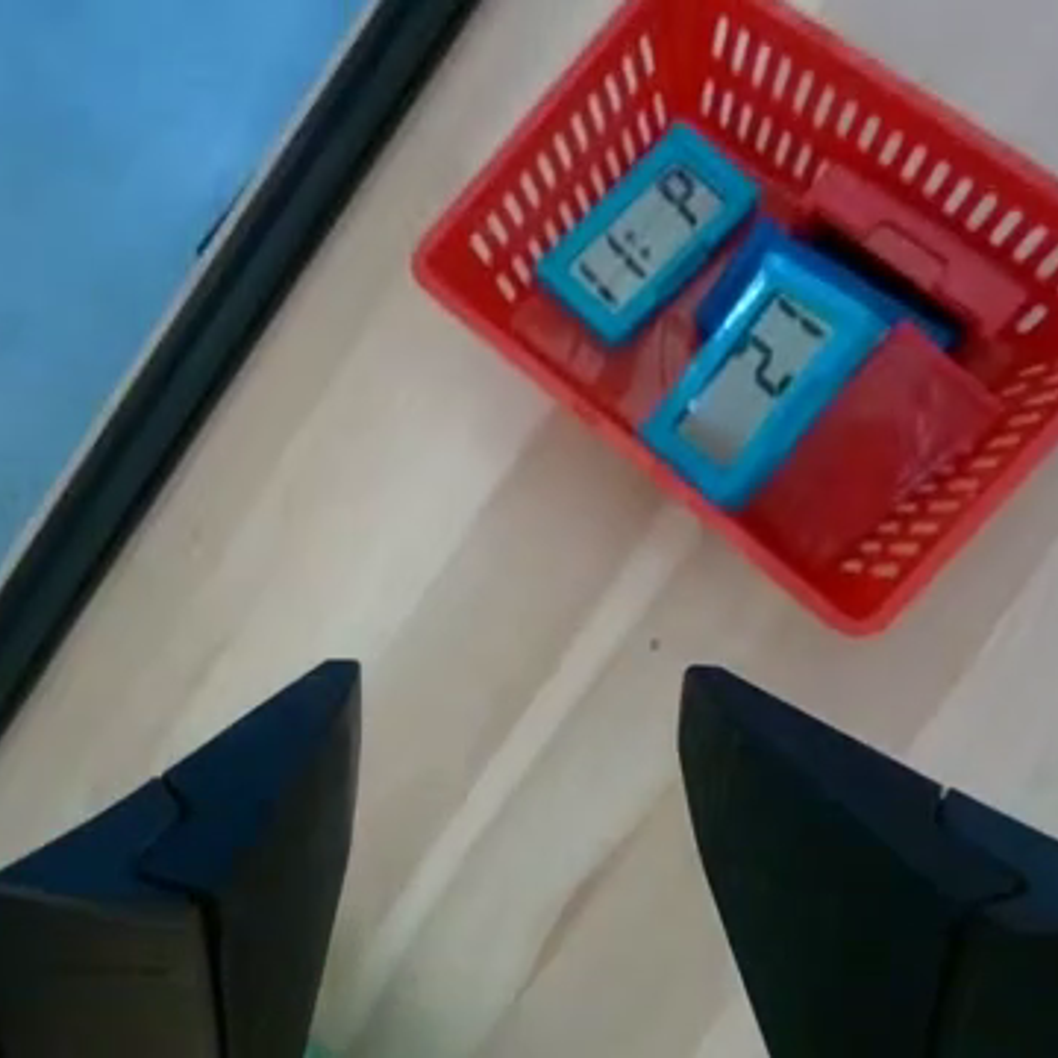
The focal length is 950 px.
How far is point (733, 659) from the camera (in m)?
0.281
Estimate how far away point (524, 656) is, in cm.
29.6
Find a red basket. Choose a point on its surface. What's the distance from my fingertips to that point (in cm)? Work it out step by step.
Where the fingertips would meet: pixel (517, 705), depth ~ 11.0 cm
Red basket: pixel (1009, 442), depth ~ 22.6 cm
Forward = object depth - fingertip depth = 22.6 - 11.0 = 11.6 cm
Right of the fingertips ~ 12.9 cm
Down from the fingertips ~ -4.2 cm
Total distance = sqrt(forward**2 + right**2 + down**2) = sqrt(11.6**2 + 12.9**2 + (-4.2)**2) = 17.8 cm
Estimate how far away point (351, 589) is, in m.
0.312
